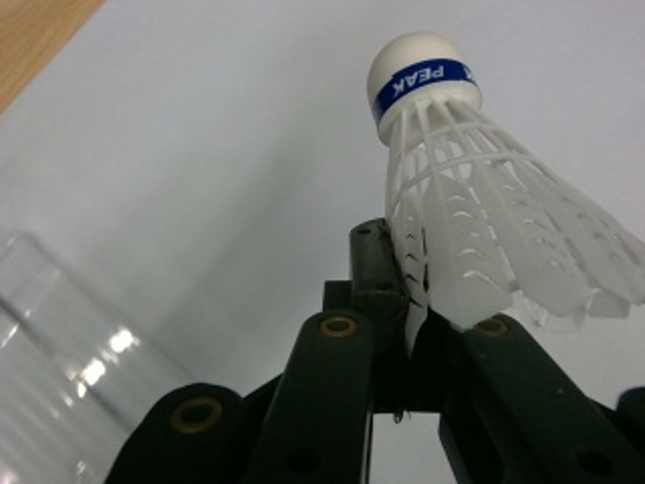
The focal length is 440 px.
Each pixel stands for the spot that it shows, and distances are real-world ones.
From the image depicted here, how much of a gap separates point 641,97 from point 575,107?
4.0 centimetres

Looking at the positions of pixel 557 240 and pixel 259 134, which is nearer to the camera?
pixel 557 240

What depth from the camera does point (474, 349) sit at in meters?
0.068

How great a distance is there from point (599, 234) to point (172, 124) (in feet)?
0.828

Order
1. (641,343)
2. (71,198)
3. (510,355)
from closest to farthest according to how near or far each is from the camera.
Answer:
(510,355) → (641,343) → (71,198)

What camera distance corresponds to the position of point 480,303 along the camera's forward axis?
70mm

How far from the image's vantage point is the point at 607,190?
242 mm

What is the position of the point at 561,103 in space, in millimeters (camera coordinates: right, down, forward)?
(142, -82, 251)

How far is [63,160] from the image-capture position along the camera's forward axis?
272mm

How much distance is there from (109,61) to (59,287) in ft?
0.462

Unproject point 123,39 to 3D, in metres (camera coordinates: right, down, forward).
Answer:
(-0.123, -0.127, 0.279)

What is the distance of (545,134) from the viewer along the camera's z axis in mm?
249

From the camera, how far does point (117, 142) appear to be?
271 millimetres

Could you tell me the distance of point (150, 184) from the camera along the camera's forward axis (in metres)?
0.266

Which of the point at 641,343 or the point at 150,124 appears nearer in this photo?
the point at 641,343

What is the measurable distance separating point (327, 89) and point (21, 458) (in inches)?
10.77

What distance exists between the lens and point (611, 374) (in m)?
0.230
